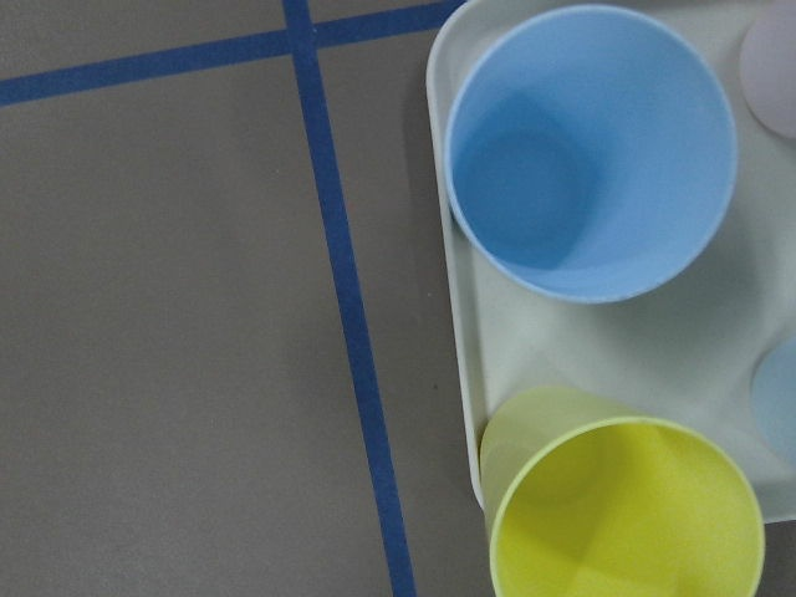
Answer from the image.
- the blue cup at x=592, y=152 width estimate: 7.7 cm
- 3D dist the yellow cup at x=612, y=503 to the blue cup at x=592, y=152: 13.5 cm
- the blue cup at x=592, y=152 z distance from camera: 21.4 cm
